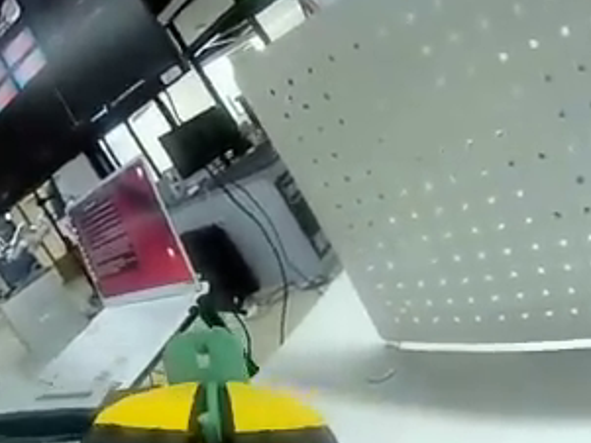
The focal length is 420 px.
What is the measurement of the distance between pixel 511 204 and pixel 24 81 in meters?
0.69

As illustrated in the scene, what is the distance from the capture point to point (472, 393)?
370mm

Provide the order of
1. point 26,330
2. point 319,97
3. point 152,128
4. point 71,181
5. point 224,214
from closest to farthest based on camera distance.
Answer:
point 319,97
point 224,214
point 26,330
point 71,181
point 152,128

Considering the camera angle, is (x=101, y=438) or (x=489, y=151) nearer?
(x=101, y=438)

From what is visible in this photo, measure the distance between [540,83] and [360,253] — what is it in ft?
0.84

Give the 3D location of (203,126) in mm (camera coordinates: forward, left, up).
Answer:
(3024, 684, 719)

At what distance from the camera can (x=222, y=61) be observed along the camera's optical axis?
455.0 cm

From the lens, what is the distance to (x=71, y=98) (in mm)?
549

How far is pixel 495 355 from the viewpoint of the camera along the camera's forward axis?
0.39 metres

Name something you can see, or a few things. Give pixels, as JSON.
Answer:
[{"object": "green clip", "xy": [205, 365]}]

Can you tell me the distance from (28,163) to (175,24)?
14.877 feet

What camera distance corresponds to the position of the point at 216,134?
10.099 ft

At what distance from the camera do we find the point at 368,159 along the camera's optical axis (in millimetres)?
366

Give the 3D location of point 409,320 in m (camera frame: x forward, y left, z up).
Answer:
(0.453, -0.132, -0.112)

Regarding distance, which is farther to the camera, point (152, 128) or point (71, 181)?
point (152, 128)

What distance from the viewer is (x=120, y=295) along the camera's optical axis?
0.81 metres

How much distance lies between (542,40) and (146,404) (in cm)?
29.0

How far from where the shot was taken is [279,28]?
3.89 meters
